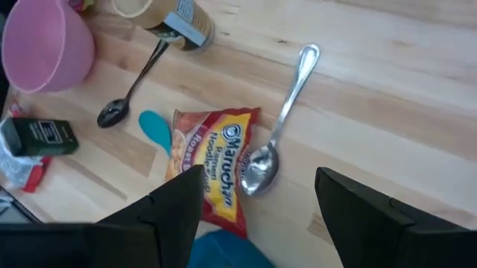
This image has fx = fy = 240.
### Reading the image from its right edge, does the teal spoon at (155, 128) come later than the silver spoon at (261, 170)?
Yes

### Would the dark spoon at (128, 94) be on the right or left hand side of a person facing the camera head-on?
Right

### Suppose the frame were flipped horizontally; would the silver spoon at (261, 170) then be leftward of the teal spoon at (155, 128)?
Yes

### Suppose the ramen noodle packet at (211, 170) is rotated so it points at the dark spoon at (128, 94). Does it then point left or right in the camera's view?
Left

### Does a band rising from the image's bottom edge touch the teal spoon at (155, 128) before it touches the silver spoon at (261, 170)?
No

